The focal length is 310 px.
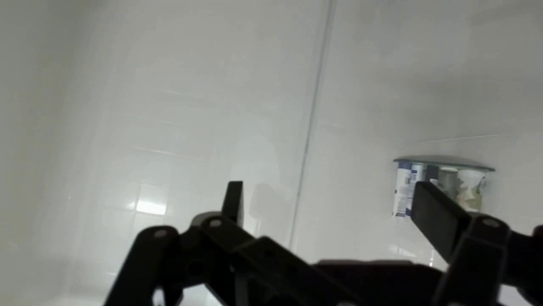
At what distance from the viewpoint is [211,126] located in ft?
3.659

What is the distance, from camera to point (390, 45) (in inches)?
47.72

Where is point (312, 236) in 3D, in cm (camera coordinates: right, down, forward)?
(15.2, 30.2, 114.6)

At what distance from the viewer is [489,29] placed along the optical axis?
1.168 m

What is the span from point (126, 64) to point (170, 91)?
176 mm

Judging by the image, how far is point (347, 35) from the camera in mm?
1204

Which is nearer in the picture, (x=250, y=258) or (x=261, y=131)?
(x=250, y=258)

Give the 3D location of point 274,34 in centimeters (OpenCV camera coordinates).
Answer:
(1.0, -44.8, 116.1)

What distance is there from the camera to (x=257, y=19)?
3.791 feet

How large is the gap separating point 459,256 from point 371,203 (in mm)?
1137

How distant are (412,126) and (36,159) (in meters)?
1.340

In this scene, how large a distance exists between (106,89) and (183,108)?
0.267 metres

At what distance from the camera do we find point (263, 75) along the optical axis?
45.16 inches

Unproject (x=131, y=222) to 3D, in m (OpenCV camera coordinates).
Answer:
(-0.483, 0.235, 1.076)

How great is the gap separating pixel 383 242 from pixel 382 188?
0.655ft

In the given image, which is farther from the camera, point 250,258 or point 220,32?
point 220,32

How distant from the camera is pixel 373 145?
1.185 m

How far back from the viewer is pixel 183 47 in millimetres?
1118

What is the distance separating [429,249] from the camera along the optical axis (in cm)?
117.1

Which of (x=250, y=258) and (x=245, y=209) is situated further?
(x=245, y=209)

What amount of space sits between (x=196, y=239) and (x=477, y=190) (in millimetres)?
1215
